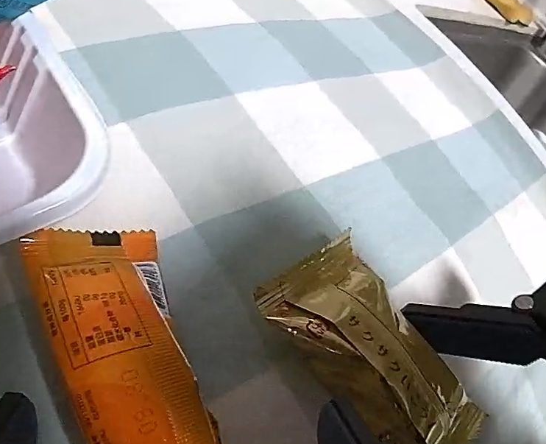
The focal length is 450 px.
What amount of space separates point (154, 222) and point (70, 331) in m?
0.07

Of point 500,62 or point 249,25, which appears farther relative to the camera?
point 500,62

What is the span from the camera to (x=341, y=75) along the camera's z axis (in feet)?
0.90

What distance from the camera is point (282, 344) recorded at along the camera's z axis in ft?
0.51

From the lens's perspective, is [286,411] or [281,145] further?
[281,145]

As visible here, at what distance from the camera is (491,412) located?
0.18m

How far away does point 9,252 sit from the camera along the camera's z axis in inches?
5.42

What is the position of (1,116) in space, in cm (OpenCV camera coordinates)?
(-11.3, -4.9, 16.7)

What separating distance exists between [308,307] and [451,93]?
0.25 m

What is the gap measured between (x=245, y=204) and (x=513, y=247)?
6.52 inches

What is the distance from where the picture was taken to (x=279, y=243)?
0.18 meters

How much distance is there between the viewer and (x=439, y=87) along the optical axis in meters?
0.32

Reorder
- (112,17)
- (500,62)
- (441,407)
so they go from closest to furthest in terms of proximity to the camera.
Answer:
(441,407)
(112,17)
(500,62)

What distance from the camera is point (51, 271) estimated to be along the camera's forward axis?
0.379 ft

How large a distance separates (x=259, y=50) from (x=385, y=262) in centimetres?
14.5

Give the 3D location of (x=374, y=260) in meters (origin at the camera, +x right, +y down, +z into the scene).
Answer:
(0.044, 0.015, 0.194)

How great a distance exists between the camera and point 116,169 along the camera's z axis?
0.17m

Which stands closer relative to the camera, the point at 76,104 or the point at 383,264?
the point at 76,104

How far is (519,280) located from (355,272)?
0.14m

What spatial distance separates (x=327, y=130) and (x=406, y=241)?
71 mm

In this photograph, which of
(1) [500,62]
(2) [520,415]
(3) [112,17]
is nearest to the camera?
(2) [520,415]

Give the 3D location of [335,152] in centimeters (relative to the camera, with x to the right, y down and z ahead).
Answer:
(3.2, -3.5, 22.9)

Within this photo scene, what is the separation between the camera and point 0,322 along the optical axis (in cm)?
12.4
